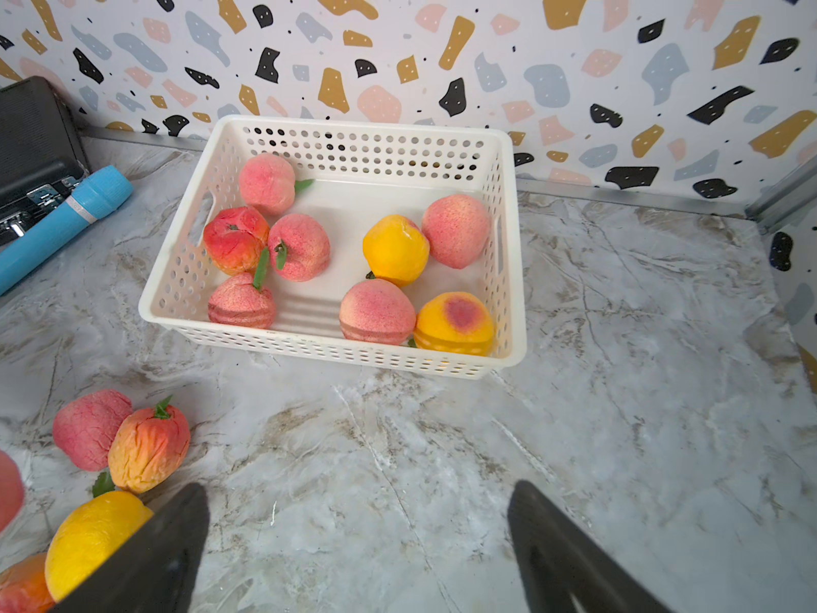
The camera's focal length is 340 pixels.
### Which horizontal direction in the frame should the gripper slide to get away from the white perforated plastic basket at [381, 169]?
left

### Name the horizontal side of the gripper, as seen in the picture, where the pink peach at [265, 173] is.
left

